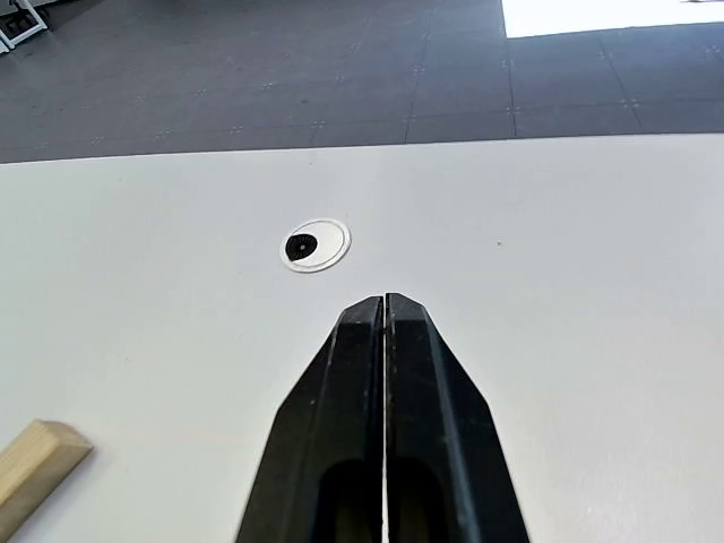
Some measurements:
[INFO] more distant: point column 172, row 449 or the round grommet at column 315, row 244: the round grommet at column 315, row 244
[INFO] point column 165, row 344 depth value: 0.256 m
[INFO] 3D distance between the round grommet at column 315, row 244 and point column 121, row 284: 0.175 m
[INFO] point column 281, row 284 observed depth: 0.272 m
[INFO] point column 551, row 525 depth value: 0.160 m
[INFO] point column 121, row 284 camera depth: 0.302 m
